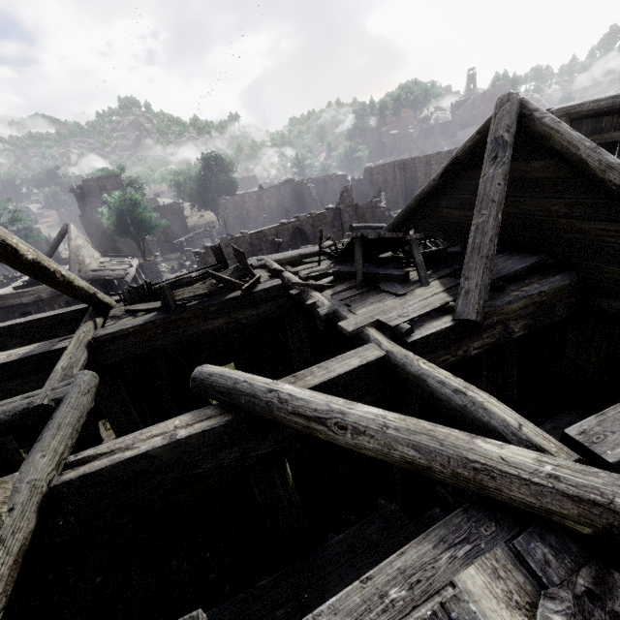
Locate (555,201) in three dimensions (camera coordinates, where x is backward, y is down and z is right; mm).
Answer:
(-5988, -2105, 4744)

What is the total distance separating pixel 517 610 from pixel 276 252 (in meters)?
19.6

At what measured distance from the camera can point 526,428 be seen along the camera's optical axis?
2.88m

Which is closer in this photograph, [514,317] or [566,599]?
[566,599]

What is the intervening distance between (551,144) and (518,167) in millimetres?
818

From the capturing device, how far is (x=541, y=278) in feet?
19.4

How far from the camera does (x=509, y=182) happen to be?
672 cm

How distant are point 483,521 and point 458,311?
3175 millimetres

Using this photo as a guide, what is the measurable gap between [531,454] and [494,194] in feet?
14.9

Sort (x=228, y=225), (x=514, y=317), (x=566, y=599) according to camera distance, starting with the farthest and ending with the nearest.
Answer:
(x=228, y=225)
(x=514, y=317)
(x=566, y=599)

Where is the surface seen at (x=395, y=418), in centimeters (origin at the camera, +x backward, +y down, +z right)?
(-285, 100, 79)

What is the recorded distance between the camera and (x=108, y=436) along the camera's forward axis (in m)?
10.5

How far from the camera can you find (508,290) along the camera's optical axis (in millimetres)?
5648

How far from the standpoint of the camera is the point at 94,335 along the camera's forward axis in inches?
260

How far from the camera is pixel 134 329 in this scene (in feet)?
22.3

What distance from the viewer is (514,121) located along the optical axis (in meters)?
5.75

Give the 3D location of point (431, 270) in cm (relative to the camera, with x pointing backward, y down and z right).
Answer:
(-644, -82, 253)

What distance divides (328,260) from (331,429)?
23.8 ft

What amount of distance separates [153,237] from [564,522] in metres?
35.3

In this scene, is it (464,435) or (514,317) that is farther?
(514,317)

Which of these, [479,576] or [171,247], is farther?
[171,247]

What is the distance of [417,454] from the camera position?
2596 millimetres

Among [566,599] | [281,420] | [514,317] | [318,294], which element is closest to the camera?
[566,599]
